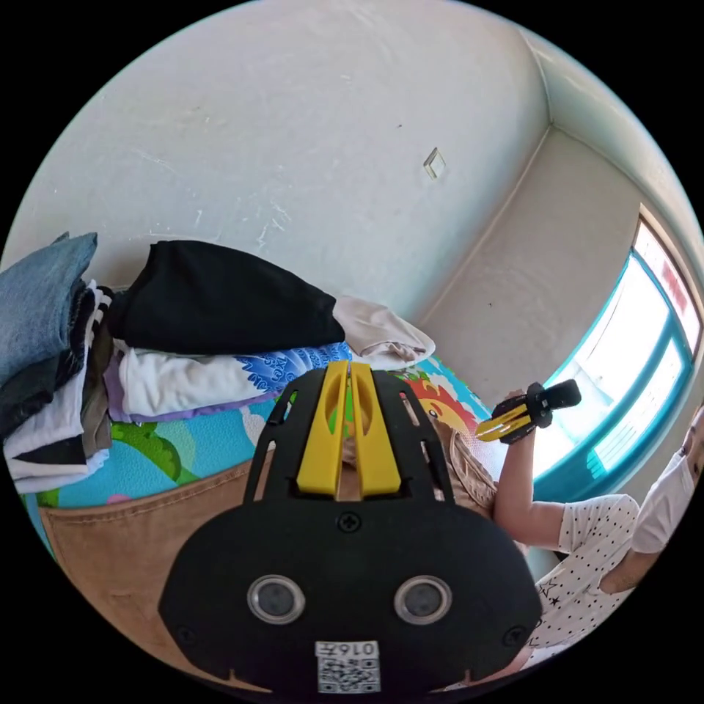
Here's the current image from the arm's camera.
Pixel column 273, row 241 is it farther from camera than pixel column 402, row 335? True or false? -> False.
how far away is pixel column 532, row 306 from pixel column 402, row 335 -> The distance is about 1419 millimeters.
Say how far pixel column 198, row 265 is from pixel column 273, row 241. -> They're about 298 millimeters apart.
